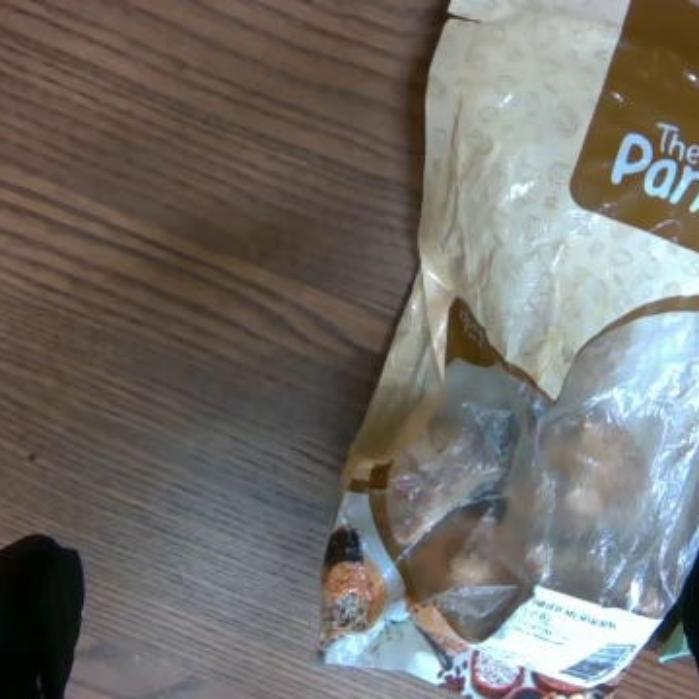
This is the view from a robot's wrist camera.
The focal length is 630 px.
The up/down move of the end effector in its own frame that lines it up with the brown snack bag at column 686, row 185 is 40 mm up.
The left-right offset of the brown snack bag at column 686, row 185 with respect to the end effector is 80 mm to the right.
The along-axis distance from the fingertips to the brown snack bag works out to 90 mm.
